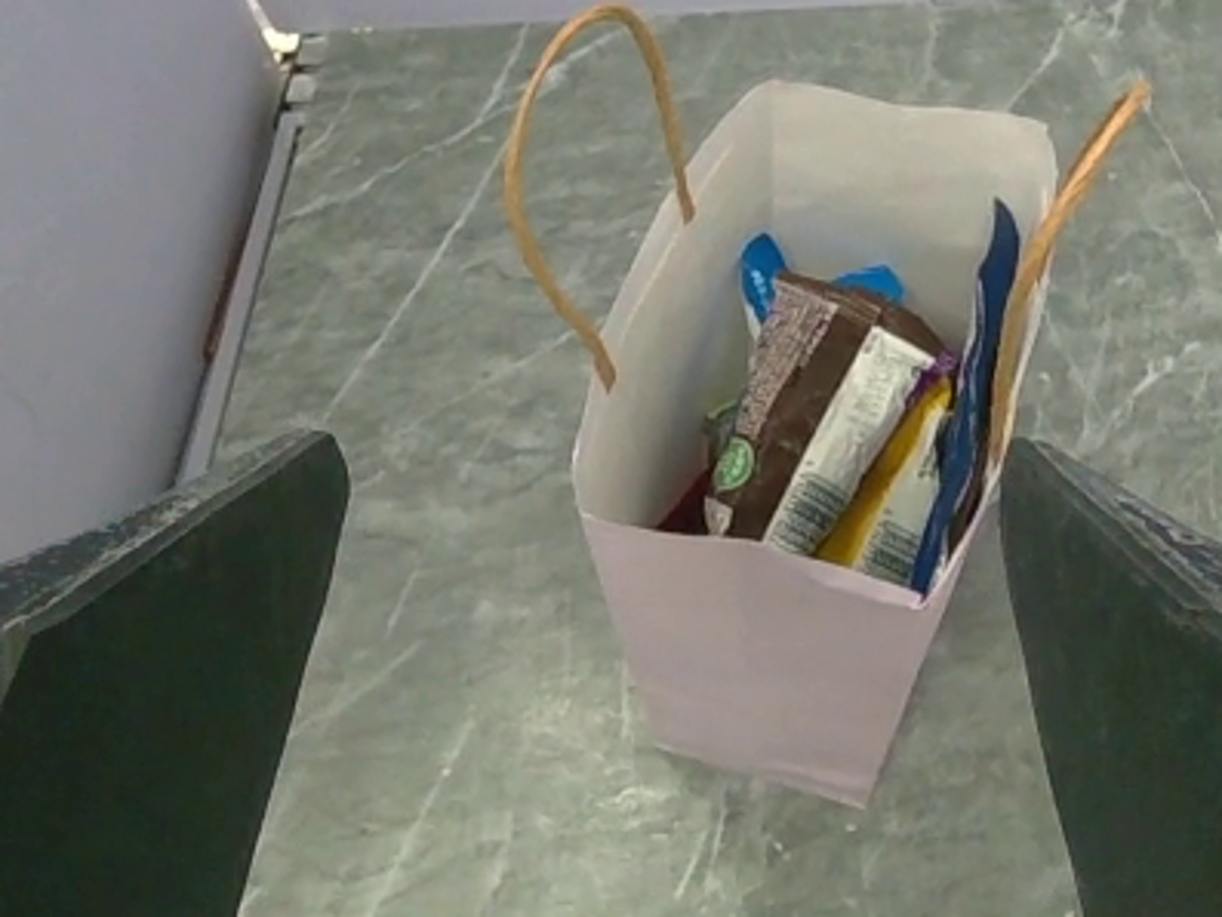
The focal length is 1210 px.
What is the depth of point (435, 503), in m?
0.515
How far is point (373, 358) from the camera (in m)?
0.559
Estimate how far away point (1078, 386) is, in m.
0.524
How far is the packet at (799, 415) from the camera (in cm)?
36.2
